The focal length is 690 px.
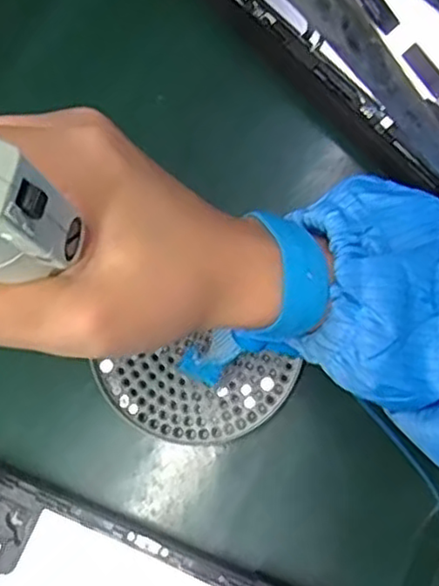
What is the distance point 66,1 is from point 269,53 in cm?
15.8

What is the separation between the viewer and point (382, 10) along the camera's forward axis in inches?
16.26

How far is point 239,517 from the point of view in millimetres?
379

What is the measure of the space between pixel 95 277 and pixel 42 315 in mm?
20

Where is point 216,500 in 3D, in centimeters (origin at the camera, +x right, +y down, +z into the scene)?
(-0.1, 11.0, 37.9)

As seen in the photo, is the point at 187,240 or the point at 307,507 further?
the point at 307,507

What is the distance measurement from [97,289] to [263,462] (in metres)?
0.203

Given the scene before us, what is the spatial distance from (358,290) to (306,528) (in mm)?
170

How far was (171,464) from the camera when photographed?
380 millimetres

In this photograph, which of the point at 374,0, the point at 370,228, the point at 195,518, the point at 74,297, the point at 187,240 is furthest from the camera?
the point at 374,0

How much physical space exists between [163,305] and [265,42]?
0.249 metres

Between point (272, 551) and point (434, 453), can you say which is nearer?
point (434, 453)

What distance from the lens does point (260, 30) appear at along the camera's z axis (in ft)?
1.344

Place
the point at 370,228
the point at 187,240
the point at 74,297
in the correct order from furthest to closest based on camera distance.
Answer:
the point at 370,228, the point at 187,240, the point at 74,297

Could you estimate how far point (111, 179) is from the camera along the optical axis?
0.695ft

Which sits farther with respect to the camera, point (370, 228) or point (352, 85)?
point (352, 85)

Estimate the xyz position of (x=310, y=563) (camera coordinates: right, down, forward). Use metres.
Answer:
(0.048, 0.142, 0.375)

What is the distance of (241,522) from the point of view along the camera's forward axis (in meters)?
0.378

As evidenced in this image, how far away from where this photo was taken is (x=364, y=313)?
265 millimetres

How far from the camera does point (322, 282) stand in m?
0.265

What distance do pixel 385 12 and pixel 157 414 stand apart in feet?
0.898

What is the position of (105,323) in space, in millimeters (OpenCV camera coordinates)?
(-35, 9, 213)

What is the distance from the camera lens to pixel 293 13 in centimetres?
41.3
